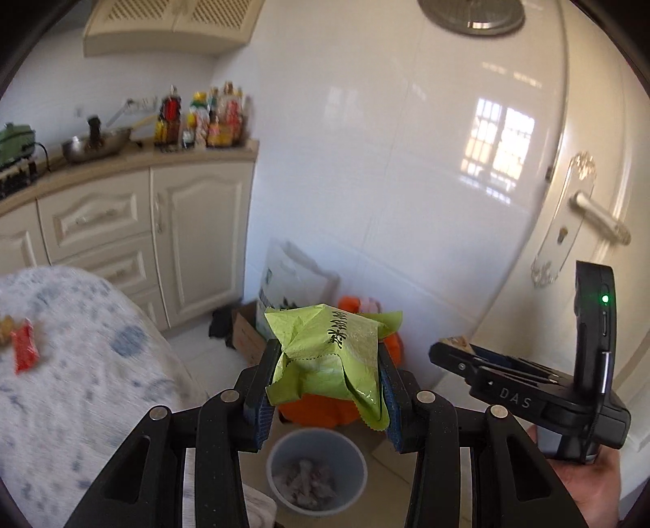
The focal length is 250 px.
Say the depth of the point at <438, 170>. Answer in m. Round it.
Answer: 0.52
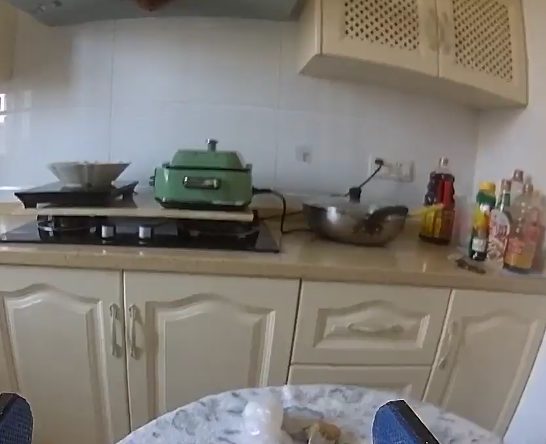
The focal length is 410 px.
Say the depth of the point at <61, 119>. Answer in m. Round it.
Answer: 1.37
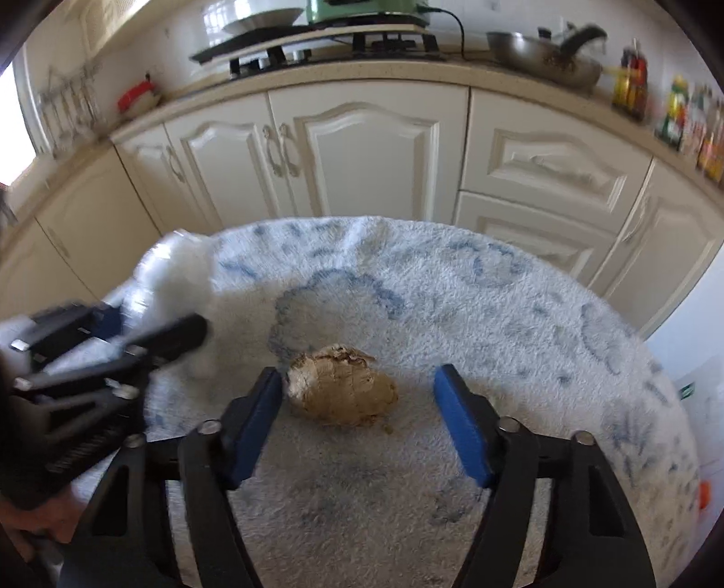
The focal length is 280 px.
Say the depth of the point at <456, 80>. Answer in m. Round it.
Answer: 0.35
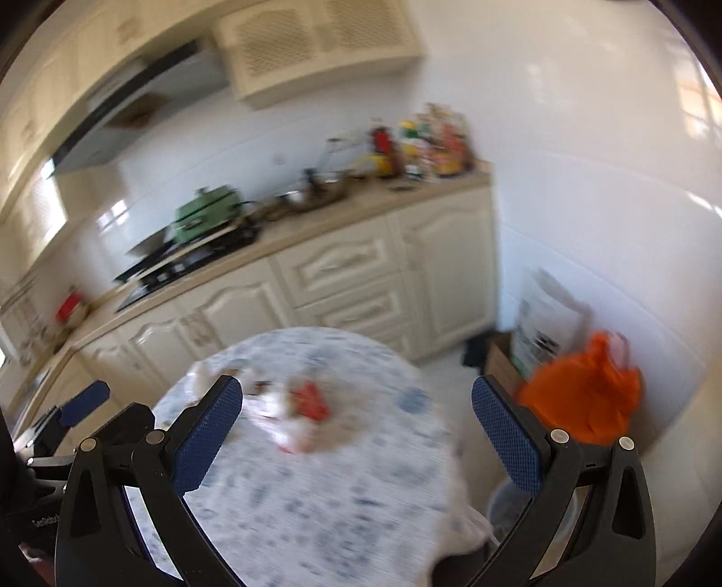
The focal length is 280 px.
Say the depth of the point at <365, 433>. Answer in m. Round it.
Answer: 0.31
